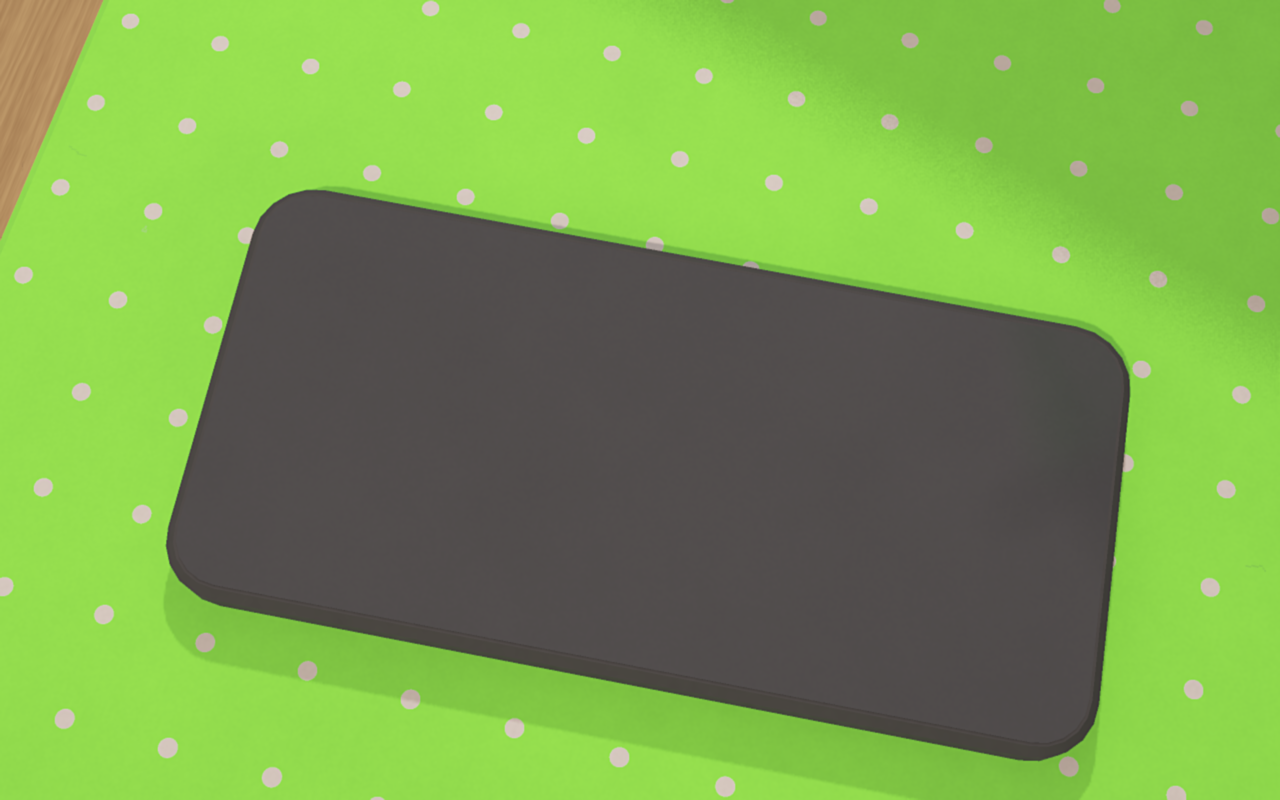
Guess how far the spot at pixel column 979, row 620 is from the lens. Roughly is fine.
The photo places the spot at pixel column 979, row 620 at a depth of 24 cm.
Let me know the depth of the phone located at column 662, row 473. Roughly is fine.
The photo places the phone located at column 662, row 473 at a depth of 25 cm.
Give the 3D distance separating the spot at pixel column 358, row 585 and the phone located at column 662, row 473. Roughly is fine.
Measured in 3D, the distance from the spot at pixel column 358, row 585 to the phone located at column 662, row 473 is 5 cm.
